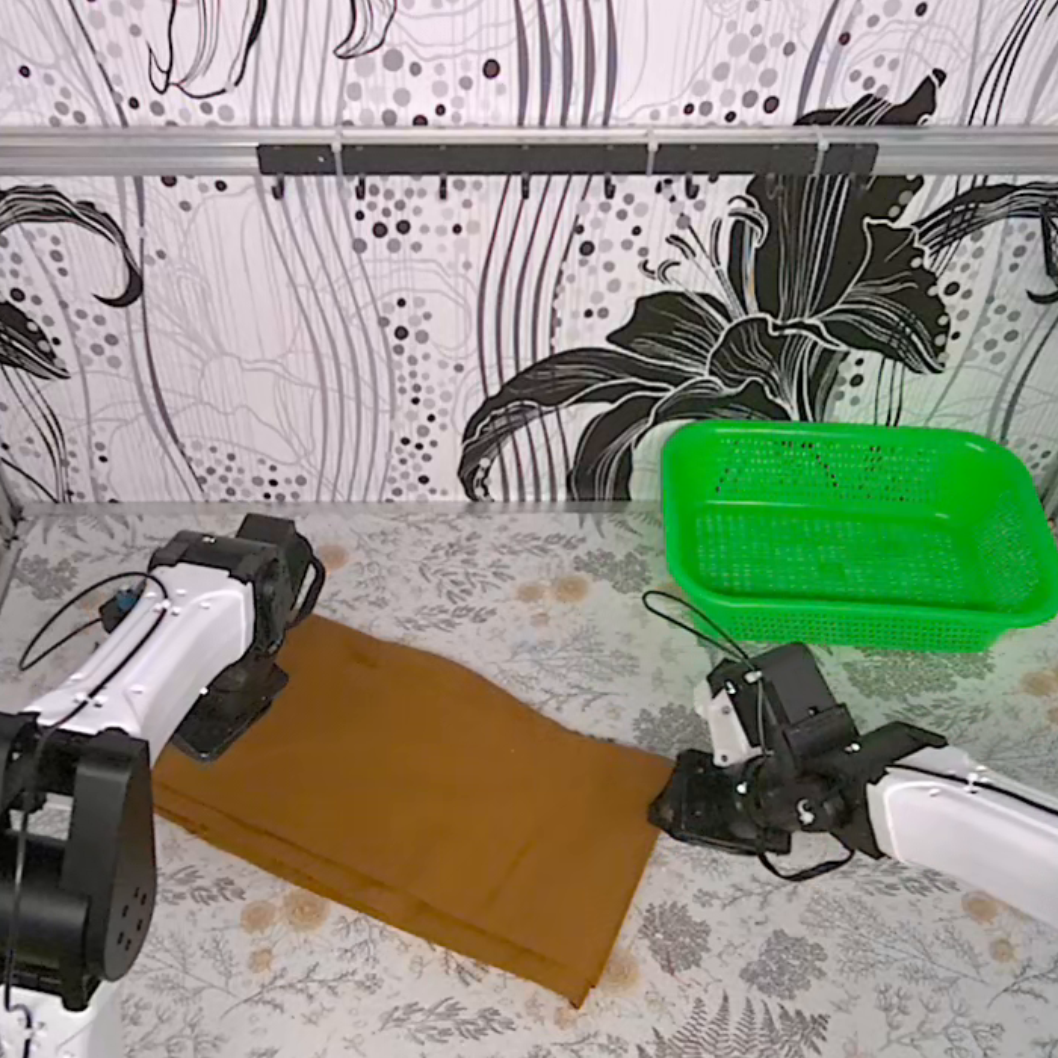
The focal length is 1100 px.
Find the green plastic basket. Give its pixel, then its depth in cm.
(786, 535), 121.1 cm
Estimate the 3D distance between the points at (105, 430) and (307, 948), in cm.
60.7
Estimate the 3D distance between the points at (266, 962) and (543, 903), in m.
0.233
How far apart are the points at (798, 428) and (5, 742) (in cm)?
91.2
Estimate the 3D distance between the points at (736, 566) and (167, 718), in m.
0.723
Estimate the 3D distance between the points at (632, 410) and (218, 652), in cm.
66.0
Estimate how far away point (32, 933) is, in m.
0.531
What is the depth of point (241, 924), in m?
0.934
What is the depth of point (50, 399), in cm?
115.7
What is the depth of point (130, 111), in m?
0.929
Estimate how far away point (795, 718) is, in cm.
73.3
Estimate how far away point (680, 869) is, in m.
0.961
